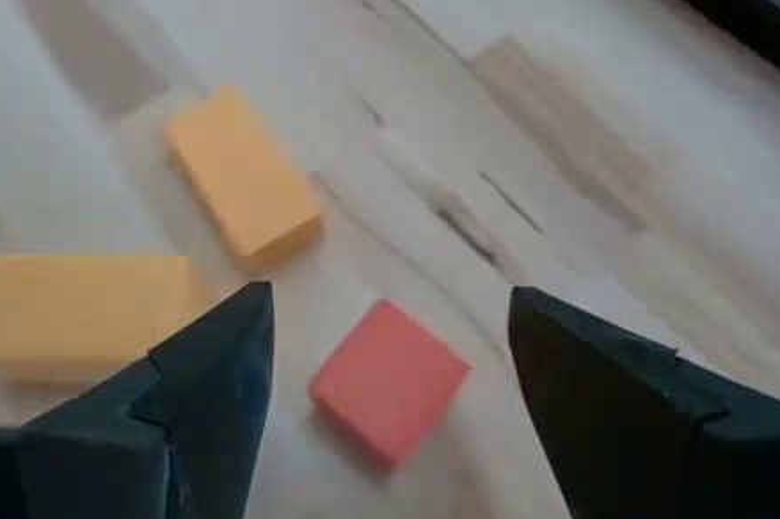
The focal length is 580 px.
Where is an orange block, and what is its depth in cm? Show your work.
Location: (249, 182)
Edge pixels: (204, 203), (287, 155)
Span in pixels = sqrt((287 - 204)**2 + (203 - 155)**2) = 96 px
Actual span ~ 3.1 cm
Distance from the camera = focal length * actual span / span in pixels = 580 * 3.1 / 96 = 18.7 cm
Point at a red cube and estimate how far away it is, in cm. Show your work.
Location: (391, 374)
Edge pixels: (350, 430), (430, 334)
Span in pixels = sqrt((430 - 350)**2 + (430 - 334)**2) = 125 px
Actual span ~ 3.3 cm
Distance from the camera = focal length * actual span / span in pixels = 580 * 3.3 / 125 = 15.3 cm
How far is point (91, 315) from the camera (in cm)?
15.0
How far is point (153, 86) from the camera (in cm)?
22.2
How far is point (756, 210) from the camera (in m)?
0.196
